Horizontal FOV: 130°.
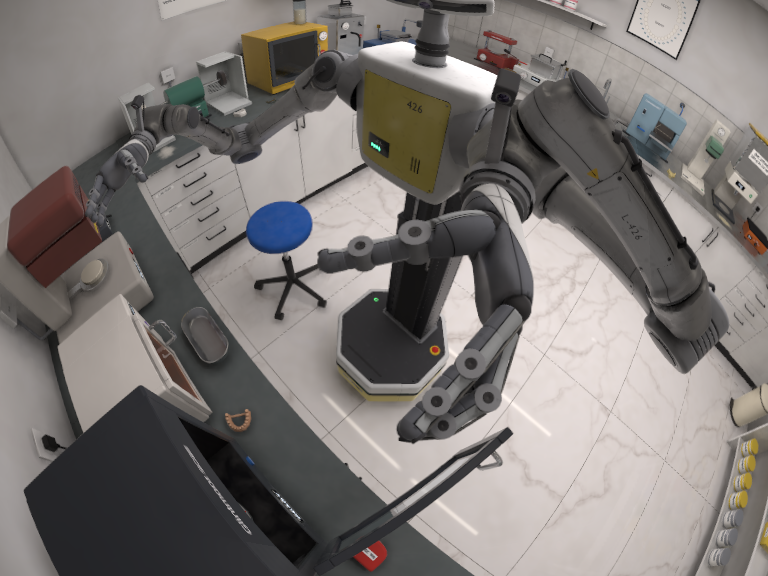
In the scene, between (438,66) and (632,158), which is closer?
(632,158)

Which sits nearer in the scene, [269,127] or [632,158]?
[632,158]

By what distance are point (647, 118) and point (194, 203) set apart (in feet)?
9.93

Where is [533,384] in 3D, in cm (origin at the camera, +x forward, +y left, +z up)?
(174.9, -84.9, -54.8)

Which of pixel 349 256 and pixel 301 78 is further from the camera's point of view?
pixel 301 78

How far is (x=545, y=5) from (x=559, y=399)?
301.9cm

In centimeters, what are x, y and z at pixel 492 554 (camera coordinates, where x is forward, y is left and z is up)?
(122.4, -52.2, -128.3)

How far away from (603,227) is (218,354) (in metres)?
0.90

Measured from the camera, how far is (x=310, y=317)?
6.245 ft

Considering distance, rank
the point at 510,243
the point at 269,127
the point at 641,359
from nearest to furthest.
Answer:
the point at 510,243
the point at 269,127
the point at 641,359

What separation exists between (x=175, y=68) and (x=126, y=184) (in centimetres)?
86.4

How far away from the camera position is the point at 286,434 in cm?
73.2

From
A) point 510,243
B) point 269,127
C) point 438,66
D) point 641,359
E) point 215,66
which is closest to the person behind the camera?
point 510,243

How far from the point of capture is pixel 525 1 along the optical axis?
78.46 inches

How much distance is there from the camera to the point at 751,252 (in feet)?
4.49

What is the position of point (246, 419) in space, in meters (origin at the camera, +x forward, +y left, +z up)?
(0.724, 0.328, -0.314)

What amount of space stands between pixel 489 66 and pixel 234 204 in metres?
2.25

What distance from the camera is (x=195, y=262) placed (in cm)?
190.9

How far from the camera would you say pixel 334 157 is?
2.28 metres

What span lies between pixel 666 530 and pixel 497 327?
244.5 centimetres

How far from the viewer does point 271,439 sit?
721 millimetres

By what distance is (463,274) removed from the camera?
7.063 ft

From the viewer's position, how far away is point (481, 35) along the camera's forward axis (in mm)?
2510
